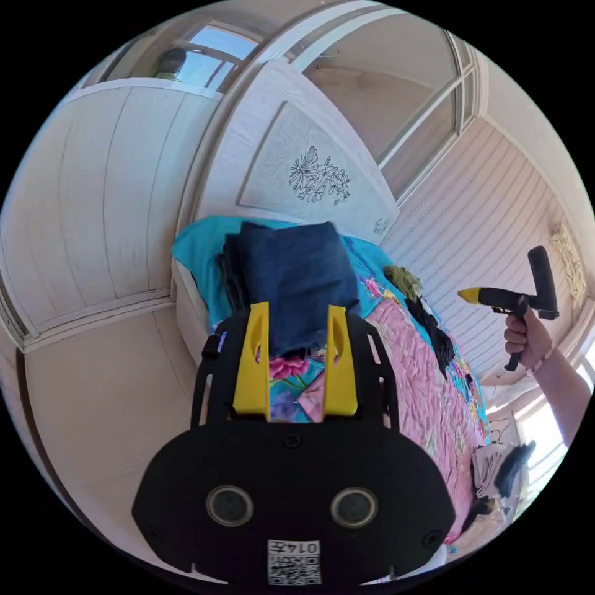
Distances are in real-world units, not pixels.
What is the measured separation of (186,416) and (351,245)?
132.2cm

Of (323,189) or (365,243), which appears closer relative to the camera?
(323,189)

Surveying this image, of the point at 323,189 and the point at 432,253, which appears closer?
the point at 323,189

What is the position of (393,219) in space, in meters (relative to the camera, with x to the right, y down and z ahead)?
(1.043, -0.943, 1.658)

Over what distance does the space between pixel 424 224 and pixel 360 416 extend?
2334 mm

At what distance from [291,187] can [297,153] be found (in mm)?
138

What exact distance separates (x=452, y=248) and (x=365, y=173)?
59.87 inches

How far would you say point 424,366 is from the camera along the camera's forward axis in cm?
63.2

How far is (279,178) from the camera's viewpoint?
535mm

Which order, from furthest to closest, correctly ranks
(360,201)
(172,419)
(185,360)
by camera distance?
(360,201) > (185,360) > (172,419)

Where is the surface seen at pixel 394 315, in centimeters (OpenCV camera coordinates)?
(45.9, 5.6, 78.2)

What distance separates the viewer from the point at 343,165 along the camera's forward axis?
64.9 centimetres

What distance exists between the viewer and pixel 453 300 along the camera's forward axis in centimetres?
155.8

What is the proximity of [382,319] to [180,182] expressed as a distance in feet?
3.00

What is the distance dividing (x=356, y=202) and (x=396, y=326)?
0.77 m

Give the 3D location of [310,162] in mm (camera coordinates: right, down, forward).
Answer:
(40, -551, 549)

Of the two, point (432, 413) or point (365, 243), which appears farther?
point (365, 243)

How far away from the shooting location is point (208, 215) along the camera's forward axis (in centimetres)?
49.2

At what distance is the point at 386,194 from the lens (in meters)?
1.11

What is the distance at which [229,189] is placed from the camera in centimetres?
47.2

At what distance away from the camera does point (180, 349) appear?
0.71 meters

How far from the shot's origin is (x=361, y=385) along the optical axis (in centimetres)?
6.9

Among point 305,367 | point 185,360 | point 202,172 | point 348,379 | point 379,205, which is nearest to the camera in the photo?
point 348,379
